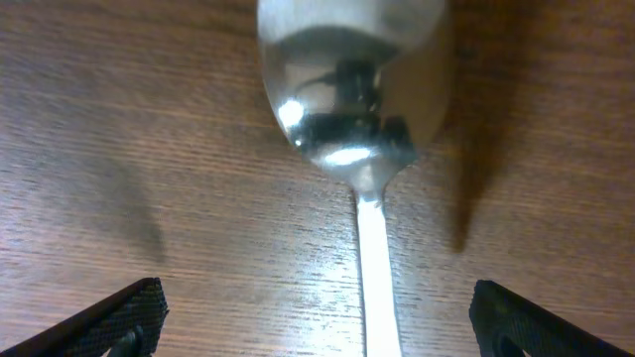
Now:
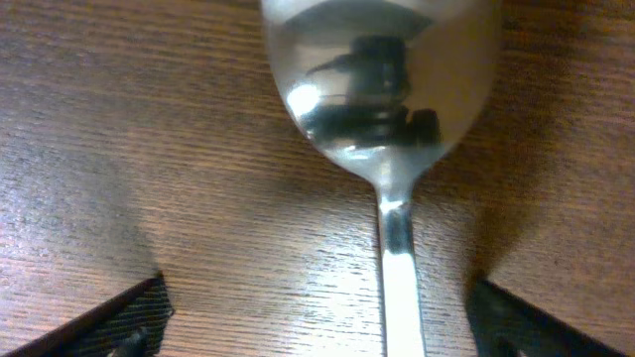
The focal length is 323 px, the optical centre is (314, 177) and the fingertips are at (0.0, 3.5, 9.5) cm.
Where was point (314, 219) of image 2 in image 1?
[301, 216]
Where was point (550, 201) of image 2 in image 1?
[503, 200]
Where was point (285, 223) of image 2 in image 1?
[276, 220]
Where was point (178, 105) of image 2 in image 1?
[183, 117]
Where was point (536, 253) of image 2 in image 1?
[492, 245]
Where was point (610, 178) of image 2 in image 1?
[552, 181]
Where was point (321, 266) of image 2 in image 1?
[308, 257]
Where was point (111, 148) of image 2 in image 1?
[123, 154]
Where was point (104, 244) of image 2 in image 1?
[114, 239]
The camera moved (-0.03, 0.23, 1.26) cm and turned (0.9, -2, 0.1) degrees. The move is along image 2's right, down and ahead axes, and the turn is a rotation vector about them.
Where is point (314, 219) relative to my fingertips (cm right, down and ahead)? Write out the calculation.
Same point in image 1: (301, 216)
Lens distortion: small
Without the rotation = (301, 216) rotated by (-0.9, 2, -0.1) degrees = (312, 221)
Disparity in x = 312 − 314 = -2 px, too small to triangulate
Depth by eye ≈ 8.8 cm
Right of the camera = (x − centre x) × depth ÷ focal length = (314 − 314) × 8.8 ÷ 323 = 0.0 cm
Down from the camera = (y − centre y) × depth ÷ focal length = (219 − 177) × 8.8 ÷ 323 = 1.1 cm
From the fingertips = (right, down, depth) − fingertips = (0.0, 1.1, 8.8) − (0.0, 3.5, 9.5) = (0.0, -2.4, -0.7) cm
Would the fingertips close on that exact spot? no
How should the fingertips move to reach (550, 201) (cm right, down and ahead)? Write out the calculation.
Same point in image 1: (503, 200)
Lens distortion: small
Without the rotation = (503, 200) rotated by (-0.9, 2, -0.1) degrees = (519, 205)
Disparity in x = 519 − 550 = -31 px
Pixels from centre = 519 − 314 = 205 px
Depth = (focal length × move right − pixels from centre × move ahead) ÷ disparity = (323 × (-0.03) − 205 × 1.26) ÷ (-31) = (-9.69 − 258.3) ÷ (-31) = -267.99 ÷ (-31) = 8.6 cm
Right of the camera = (x − centre x) × depth ÷ focal length = (550 − 314) × 8.6 ÷ 323 = 6.3 cm
Down from the camera = (y − centre y) × depth ÷ focal length = (201 − 177) × 8.6 ÷ 323 = 0.6 cm
From the fingertips = (right, down, depth) − fingertips = (6.3, 0.6, 8.6) − (0.0, 3.5, 9.5) = (6.3, -2.9, -0.9) cm
Would the fingertips close on that exact spot? no
